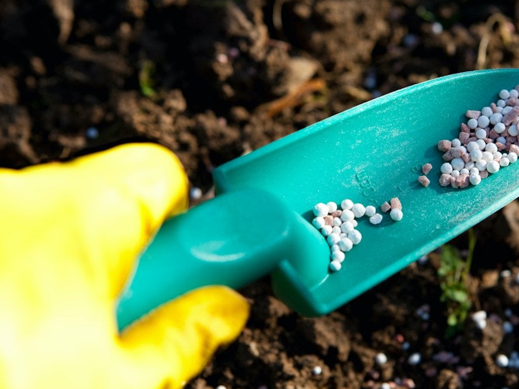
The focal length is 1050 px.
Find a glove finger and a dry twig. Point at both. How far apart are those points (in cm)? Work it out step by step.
Glove finger: pixel (127, 204), depth ≈ 39.7 cm
Dry twig: pixel (294, 96), depth ≈ 53.5 cm
Offset across the image ≈ 7.7 cm
Depth offset = 53.5 - 39.7 = 13.8 cm
Straight-line distance = √(offset across the image² + depth offset²) = √(7.7² + 13.8²) = 15.8 cm
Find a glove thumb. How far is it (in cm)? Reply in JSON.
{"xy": [178, 344], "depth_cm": 41.2}
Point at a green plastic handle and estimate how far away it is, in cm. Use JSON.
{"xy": [225, 253], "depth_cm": 40.0}
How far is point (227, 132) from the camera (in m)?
0.516
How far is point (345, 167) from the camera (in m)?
0.456
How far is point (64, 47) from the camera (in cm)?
53.8
